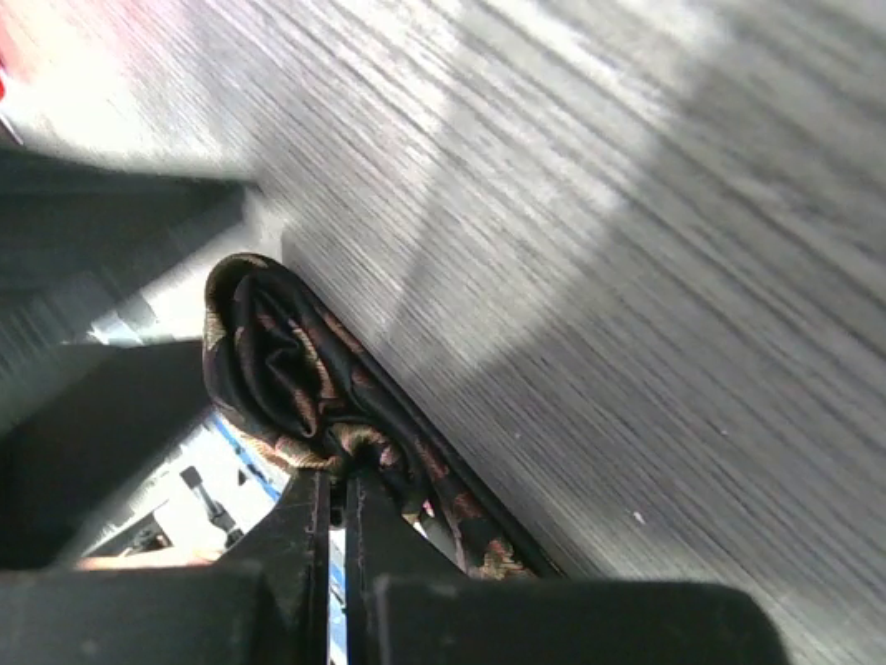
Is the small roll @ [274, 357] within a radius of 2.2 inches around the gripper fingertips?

Yes.

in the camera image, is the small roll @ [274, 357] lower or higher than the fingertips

Higher.

